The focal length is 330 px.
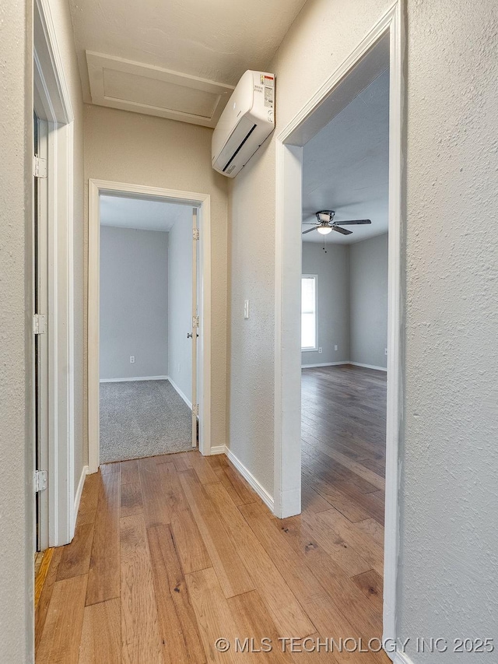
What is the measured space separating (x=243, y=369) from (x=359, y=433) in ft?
5.17

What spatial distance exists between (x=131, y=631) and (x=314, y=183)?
14.0 ft

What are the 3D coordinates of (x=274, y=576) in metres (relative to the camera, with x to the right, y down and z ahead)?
(0.11, 1.06, 1.44)

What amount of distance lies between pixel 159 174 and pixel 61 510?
229cm

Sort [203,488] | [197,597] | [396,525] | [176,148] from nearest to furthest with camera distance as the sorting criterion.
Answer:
[396,525] < [197,597] < [203,488] < [176,148]

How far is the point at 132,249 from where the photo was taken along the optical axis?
5.84 m

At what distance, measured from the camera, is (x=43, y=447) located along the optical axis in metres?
1.62

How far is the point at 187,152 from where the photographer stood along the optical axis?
8.61ft

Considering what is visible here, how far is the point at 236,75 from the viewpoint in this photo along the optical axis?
2131 mm

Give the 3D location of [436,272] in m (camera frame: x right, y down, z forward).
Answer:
(0.53, -0.17, 0.94)

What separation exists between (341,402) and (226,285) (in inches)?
102

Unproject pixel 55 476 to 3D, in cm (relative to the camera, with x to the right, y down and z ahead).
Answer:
(-95, 71, 163)

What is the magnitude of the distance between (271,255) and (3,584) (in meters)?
1.72

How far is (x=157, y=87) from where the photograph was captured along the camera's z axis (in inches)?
87.7

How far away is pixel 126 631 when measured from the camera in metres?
1.18

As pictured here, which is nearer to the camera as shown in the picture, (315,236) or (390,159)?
(390,159)

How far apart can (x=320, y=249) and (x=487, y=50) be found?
6862 millimetres

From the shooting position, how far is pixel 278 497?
1.87 metres

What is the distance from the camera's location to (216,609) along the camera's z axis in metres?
1.27

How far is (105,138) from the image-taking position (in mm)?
2416

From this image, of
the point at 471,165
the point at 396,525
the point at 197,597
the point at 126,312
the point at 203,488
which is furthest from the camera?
the point at 126,312

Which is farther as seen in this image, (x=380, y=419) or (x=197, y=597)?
(x=380, y=419)

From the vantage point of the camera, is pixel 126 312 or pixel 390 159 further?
pixel 126 312
